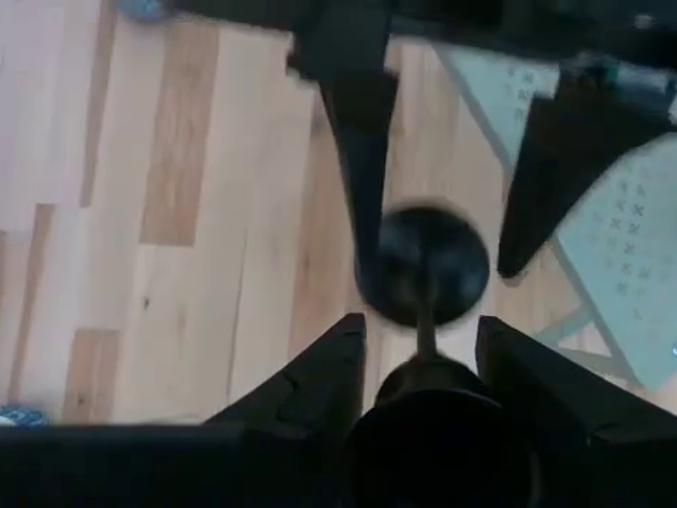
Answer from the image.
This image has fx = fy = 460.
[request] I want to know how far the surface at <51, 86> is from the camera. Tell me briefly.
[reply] The distance from the camera to the surface at <51, 86> is 418 millimetres.
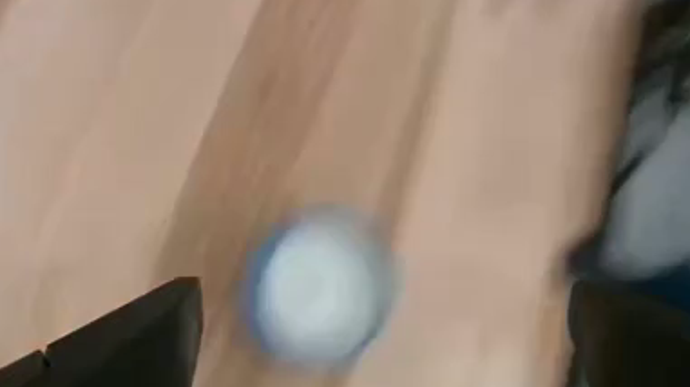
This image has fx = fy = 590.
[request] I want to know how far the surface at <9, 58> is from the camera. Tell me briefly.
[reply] The distance from the camera to the surface at <9, 58> is 239 millimetres.
